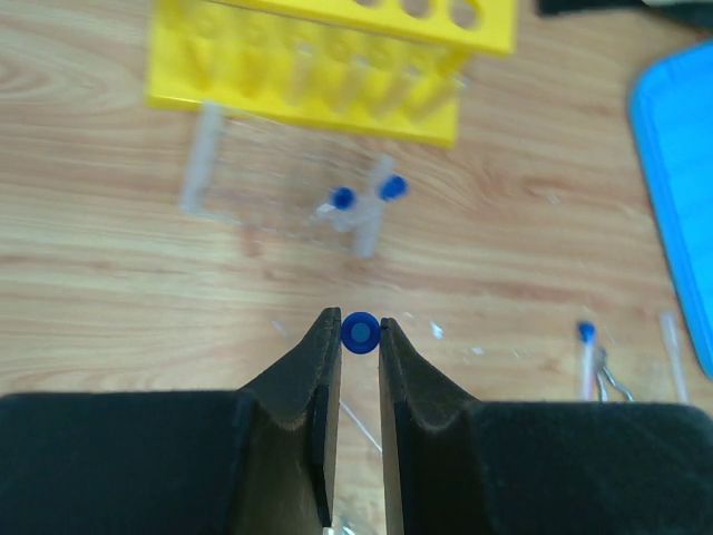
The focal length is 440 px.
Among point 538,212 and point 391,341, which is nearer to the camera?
point 391,341

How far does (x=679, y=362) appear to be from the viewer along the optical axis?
0.42 meters

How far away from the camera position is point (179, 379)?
1.030 ft

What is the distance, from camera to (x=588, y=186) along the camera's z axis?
0.40 m

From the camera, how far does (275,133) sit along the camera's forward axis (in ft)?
1.08

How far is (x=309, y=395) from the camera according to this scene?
0.265ft

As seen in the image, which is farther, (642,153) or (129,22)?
(642,153)

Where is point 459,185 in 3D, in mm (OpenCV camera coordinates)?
(81, -72, 367)

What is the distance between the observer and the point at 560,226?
39.2 cm

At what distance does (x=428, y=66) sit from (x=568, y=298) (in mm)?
236

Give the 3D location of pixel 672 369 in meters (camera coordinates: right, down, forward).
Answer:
(0.304, 0.096, 0.423)

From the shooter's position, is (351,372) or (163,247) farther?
(351,372)

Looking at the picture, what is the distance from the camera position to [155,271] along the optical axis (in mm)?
309

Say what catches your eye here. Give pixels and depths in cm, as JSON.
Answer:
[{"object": "table", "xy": [100, 278], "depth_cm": 30.1}, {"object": "yellow rack", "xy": [169, 69], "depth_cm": 29.7}, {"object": "blue-capped test tube", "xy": [360, 331], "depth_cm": 14.9}]

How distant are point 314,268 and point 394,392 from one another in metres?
0.26

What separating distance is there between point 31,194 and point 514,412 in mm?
354

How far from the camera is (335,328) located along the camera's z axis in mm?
130
